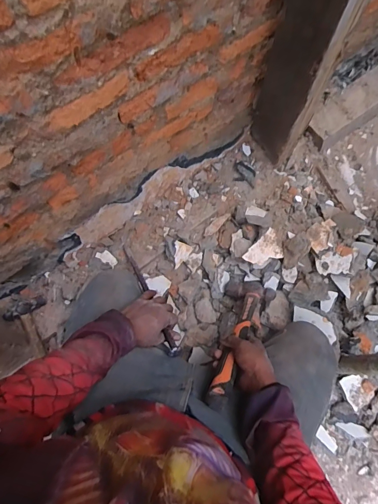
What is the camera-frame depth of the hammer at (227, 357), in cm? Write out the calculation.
Edges: (257, 281), (204, 400)
Physical size parallel to the image plane ≈ 26.6 cm
Size in the image = sqrt((257 - 204)^2 + (400 - 281)^2) = 130 px
Focal length ≈ 340 px
Distance from the camera = focal length * physical size / size in the image = 340 * 26.6 / 130 = 69.6 cm
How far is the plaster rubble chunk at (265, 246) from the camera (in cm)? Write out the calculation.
Edges: (273, 229), (243, 259)
Physical size parallel to the image plane ≈ 10.4 cm
Size in the image = sqrt((273 - 243)^2 + (259 - 229)^2) = 42 px
Distance from the camera = focal length * physical size / size in the image = 340 * 10.4 / 42 = 84.2 cm
